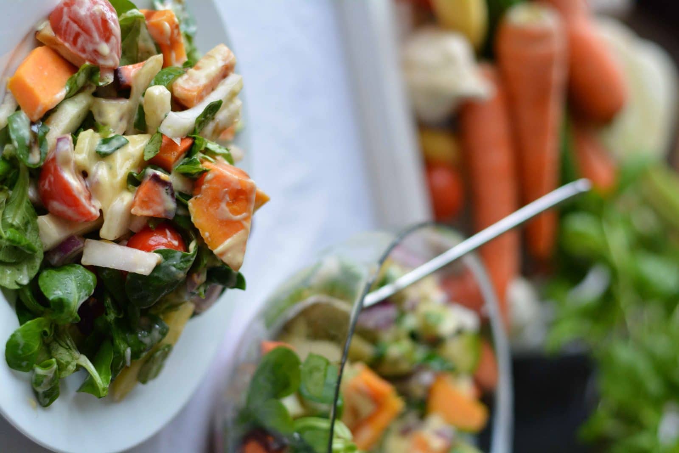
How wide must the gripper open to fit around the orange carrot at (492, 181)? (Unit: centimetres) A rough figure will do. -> I'd put it at 3 cm.
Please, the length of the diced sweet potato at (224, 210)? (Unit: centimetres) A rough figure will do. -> Somewhere around 3 cm.
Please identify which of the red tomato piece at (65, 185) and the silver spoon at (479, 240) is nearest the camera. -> the red tomato piece
